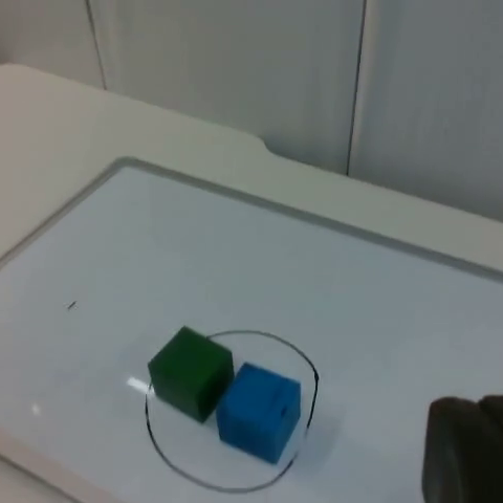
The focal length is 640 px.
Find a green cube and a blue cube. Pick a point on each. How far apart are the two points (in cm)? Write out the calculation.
Green cube: at (192, 369), depth ~ 50.6 cm
Blue cube: at (259, 406), depth ~ 47.5 cm
Gap across the image ~ 5.6 cm
Depth gap = 50.6 - 47.5 = 3.1 cm
Straight-line distance = sqrt(gap across the image**2 + depth gap**2) = sqrt(5.6**2 + 3.1**2) = 6.4 cm
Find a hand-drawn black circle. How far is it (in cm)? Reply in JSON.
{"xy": [175, 468], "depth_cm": 50.0}
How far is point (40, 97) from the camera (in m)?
0.936
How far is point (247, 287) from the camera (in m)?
0.634
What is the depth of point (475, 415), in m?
0.107
